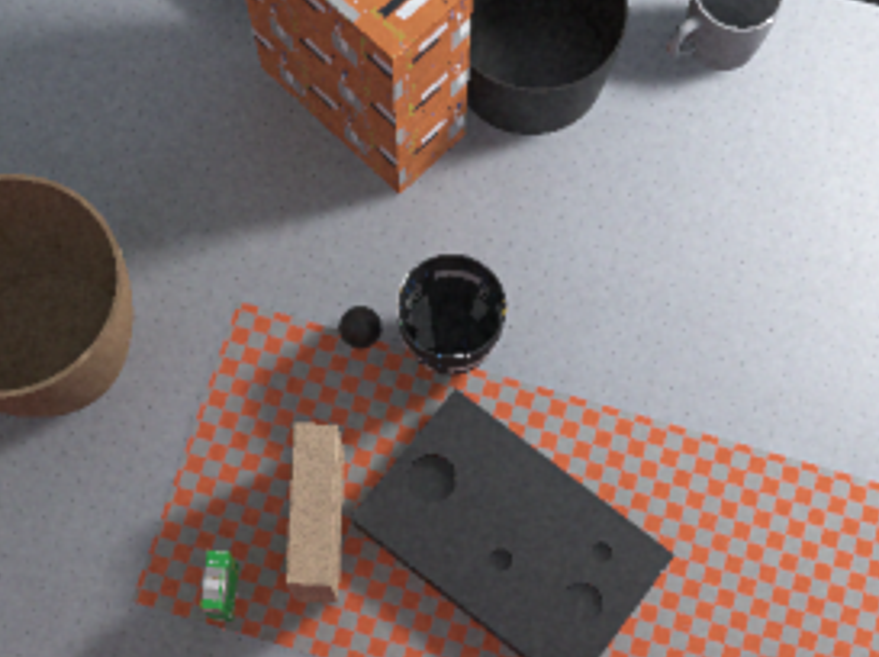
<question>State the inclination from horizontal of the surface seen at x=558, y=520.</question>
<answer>around 0°</answer>
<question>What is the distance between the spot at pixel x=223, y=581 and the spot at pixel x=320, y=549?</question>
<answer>around 74 millimeters</answer>
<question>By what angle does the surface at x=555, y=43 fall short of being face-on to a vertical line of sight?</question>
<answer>around 0°</answer>
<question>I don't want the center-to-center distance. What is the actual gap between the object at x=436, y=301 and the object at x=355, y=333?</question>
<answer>around 19 millimeters</answer>
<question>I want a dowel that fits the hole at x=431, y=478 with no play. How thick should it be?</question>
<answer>around 38 millimeters</answer>
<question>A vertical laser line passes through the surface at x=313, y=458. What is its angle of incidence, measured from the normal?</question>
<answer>around 0°</answer>
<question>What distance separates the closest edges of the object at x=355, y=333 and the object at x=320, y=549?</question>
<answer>around 80 millimeters</answer>
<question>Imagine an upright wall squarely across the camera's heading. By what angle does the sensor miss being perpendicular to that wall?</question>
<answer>around 18°</answer>
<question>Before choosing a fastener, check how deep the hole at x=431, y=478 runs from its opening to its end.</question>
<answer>around 8 millimeters</answer>
